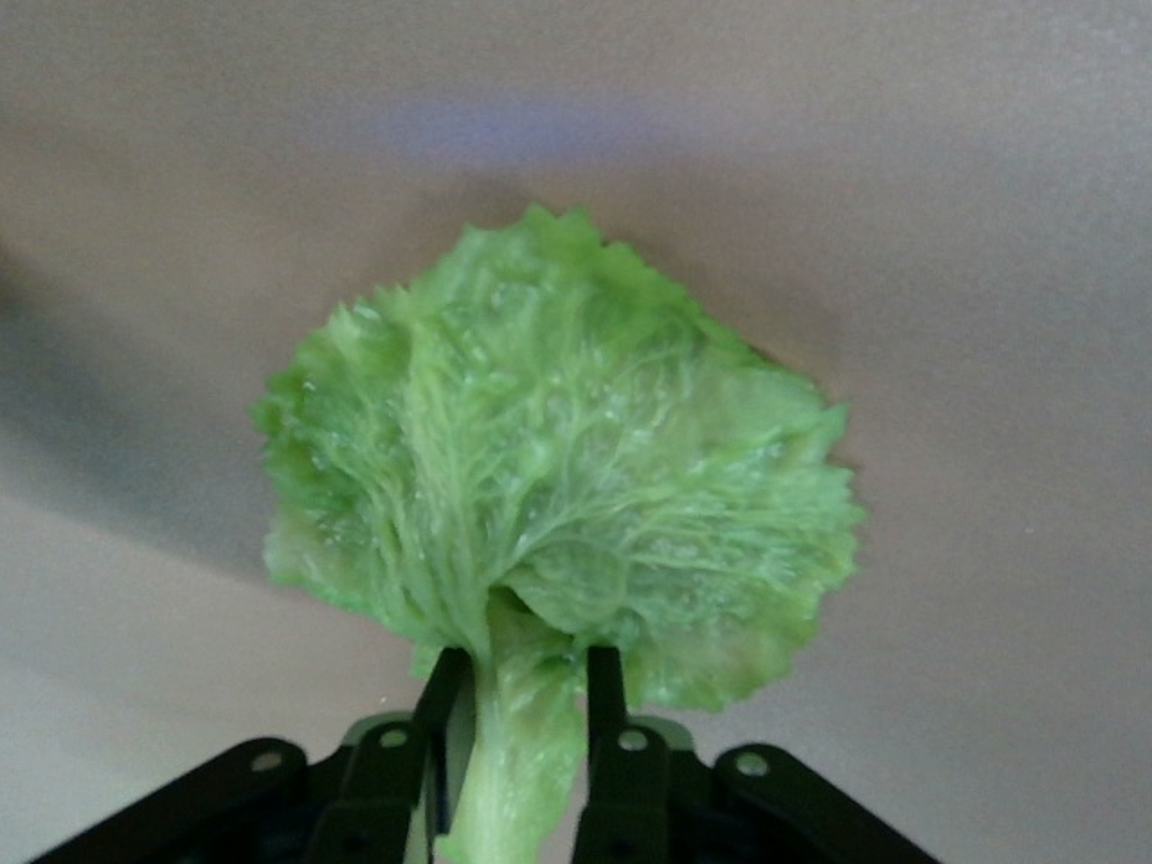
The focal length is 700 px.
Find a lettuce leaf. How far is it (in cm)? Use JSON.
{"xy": [558, 486], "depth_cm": 12.3}
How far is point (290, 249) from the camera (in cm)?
12.6
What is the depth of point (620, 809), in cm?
9.4
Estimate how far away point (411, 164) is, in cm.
11.5
